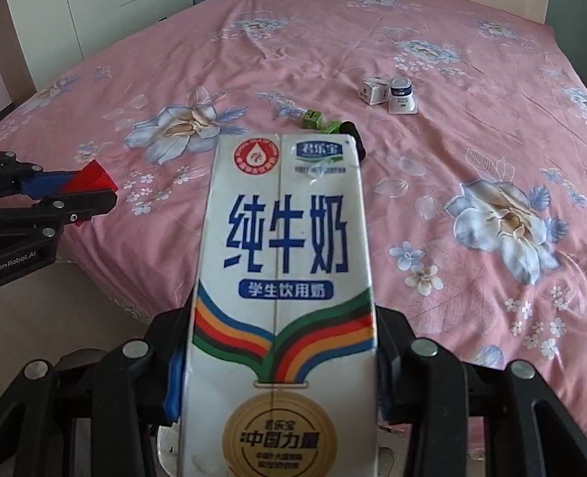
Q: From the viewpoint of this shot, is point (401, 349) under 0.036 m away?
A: no
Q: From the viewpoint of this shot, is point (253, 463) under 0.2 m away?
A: yes
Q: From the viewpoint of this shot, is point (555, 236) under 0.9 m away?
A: yes
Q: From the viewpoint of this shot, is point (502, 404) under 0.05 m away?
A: no
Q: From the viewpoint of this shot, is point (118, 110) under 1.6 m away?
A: yes
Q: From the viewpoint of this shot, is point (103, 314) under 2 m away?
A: yes
